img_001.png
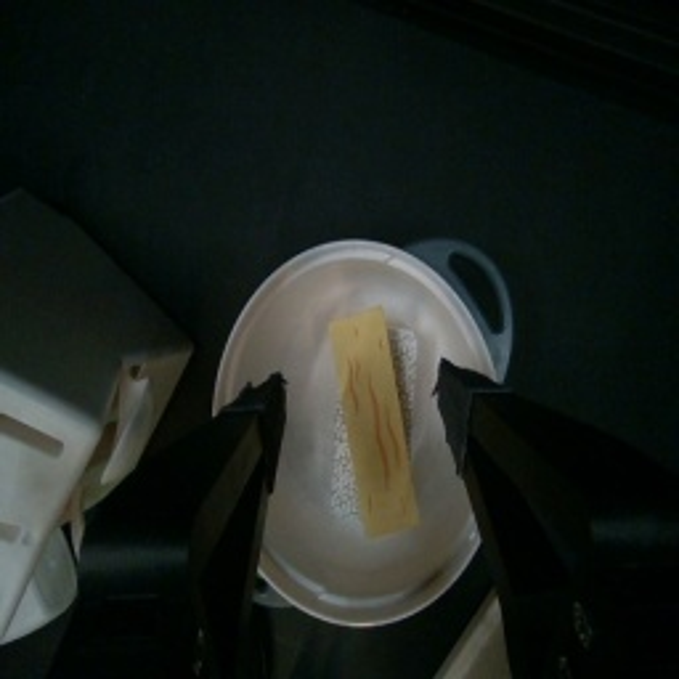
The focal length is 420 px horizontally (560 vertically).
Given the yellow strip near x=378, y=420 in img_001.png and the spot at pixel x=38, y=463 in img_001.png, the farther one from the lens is the yellow strip near x=378, y=420 in img_001.png.
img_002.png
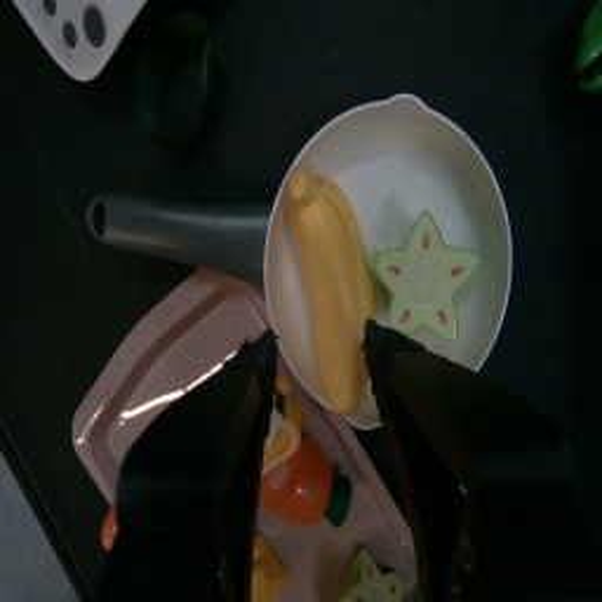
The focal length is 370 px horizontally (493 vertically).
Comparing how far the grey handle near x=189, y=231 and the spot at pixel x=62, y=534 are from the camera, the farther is the spot at pixel x=62, y=534.
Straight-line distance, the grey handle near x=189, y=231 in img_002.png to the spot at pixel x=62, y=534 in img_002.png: 0.201 m.
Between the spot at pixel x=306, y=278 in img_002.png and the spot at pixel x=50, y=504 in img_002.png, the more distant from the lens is the spot at pixel x=50, y=504 in img_002.png.
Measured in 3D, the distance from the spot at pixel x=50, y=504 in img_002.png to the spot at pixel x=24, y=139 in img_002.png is 0.182 m.
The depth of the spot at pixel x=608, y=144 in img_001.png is 0.203 m.
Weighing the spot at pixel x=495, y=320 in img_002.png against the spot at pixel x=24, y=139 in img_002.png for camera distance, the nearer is the spot at pixel x=495, y=320 in img_002.png.
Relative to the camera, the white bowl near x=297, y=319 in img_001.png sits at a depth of 0.208 m.
